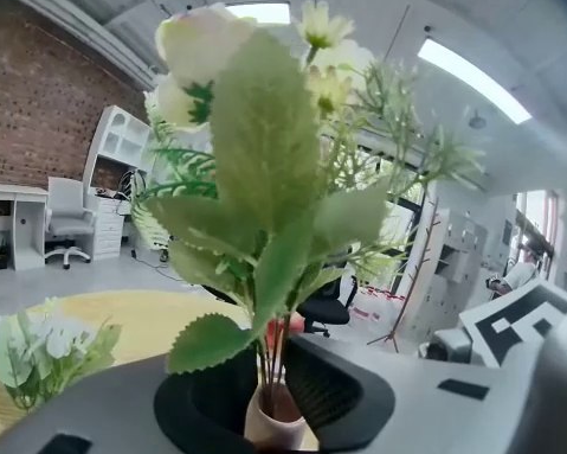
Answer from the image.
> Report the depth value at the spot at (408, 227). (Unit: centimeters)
About 256.9 centimeters.
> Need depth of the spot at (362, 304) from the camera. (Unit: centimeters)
About 189.4 centimeters.
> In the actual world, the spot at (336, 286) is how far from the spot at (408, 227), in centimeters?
About 191.6 centimeters.
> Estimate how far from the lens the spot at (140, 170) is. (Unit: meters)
About 2.169 meters.
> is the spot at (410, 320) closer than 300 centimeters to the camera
Yep.
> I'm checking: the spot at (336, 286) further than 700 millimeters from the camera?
Yep.
